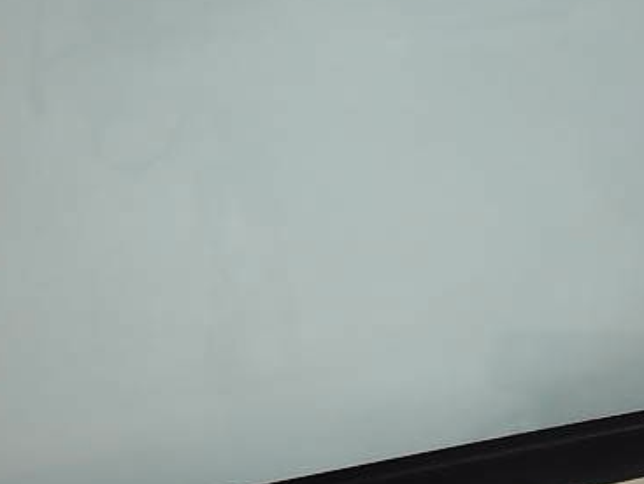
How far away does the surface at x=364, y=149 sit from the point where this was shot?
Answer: 0.331 m
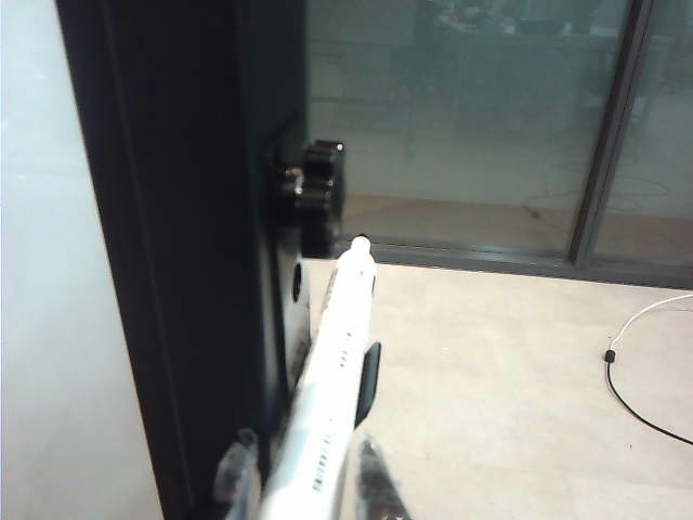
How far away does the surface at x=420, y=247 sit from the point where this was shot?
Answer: 2.004 m
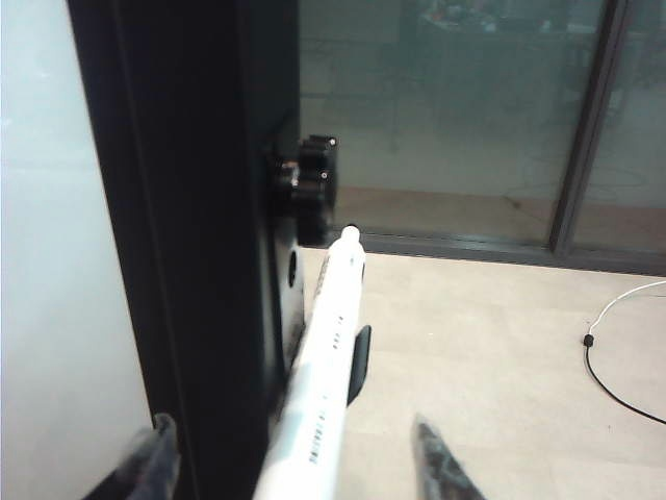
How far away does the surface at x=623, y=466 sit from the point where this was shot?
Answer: 1.104 m
